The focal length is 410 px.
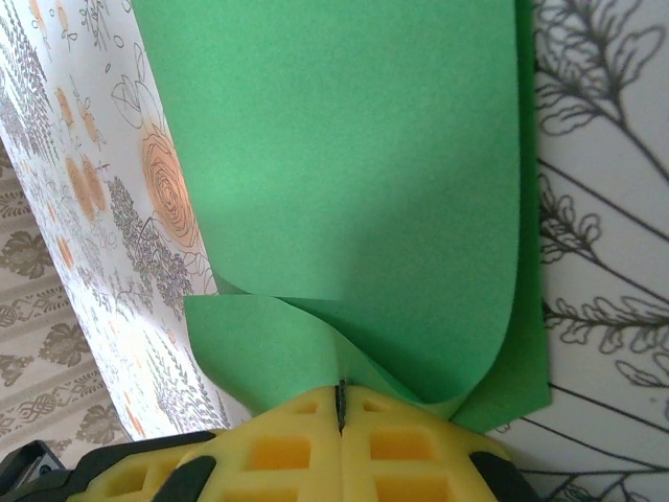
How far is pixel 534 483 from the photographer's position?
0.06 m

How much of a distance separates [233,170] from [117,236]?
0.15m

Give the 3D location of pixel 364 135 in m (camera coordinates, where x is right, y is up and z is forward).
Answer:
(0.004, 0.018, 0.064)

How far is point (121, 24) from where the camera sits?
11.9 centimetres

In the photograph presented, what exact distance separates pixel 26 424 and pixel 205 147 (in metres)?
0.67

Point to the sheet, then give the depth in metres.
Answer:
(346, 157), 0.068 metres

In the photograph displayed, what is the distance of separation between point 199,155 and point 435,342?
0.08 m

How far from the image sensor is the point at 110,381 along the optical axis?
0.51 metres

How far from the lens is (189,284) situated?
152mm

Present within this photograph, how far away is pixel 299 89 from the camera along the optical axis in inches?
2.81

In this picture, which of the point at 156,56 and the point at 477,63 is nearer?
the point at 477,63

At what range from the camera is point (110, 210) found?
0.673 feet

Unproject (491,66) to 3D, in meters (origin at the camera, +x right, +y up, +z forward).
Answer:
(0.018, 0.021, 0.046)

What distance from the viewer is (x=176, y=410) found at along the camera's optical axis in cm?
25.5

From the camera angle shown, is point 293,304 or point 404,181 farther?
point 293,304

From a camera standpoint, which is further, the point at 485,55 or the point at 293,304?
the point at 293,304

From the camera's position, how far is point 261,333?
0.357 feet

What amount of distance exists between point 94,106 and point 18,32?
0.372ft
